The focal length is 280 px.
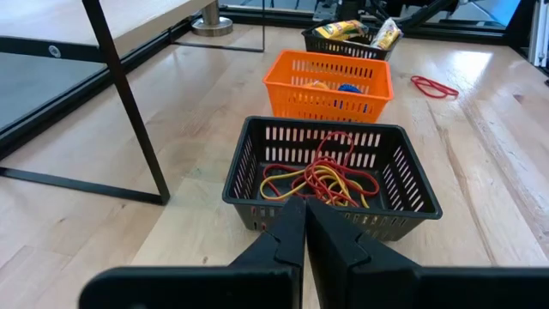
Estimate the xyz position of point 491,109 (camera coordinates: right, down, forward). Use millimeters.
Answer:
(328, -73, 418)

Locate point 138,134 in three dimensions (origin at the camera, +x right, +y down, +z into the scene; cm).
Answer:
(-10.8, -1.8, 21.6)

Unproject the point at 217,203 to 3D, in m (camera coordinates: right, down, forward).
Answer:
(-0.058, 0.046, 0.273)

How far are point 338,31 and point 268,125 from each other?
310mm

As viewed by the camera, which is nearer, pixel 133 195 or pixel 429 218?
pixel 429 218

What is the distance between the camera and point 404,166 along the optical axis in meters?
0.254

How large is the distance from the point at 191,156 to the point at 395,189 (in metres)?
0.224

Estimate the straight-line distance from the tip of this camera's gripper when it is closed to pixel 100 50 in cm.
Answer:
16.2

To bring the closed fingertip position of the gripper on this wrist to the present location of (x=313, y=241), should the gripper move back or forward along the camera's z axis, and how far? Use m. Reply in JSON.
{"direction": "back", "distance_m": 0.023}

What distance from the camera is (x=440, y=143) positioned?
0.351 m

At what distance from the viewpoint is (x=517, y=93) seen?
46.2 centimetres

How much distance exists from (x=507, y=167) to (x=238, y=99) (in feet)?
1.181

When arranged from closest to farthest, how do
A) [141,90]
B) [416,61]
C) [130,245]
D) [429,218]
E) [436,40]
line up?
[429,218], [130,245], [141,90], [416,61], [436,40]

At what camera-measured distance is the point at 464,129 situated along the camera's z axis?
0.377m

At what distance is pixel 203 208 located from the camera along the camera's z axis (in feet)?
0.880

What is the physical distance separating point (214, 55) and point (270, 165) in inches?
14.09

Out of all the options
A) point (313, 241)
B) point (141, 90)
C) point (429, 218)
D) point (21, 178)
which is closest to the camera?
point (313, 241)

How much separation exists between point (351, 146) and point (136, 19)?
0.223 metres

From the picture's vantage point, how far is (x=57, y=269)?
22.0cm

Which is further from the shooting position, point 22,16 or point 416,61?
point 416,61

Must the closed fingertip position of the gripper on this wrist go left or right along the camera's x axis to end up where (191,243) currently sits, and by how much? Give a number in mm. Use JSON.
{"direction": "left", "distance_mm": 84}

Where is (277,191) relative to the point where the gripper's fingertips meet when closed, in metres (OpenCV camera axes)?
(-0.009, 0.016, 0.170)

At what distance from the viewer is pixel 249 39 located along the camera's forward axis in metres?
0.640

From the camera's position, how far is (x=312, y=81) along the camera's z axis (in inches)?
17.08

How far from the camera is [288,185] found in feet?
0.946

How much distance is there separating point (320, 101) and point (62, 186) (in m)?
0.300

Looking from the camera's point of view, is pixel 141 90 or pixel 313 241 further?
pixel 141 90
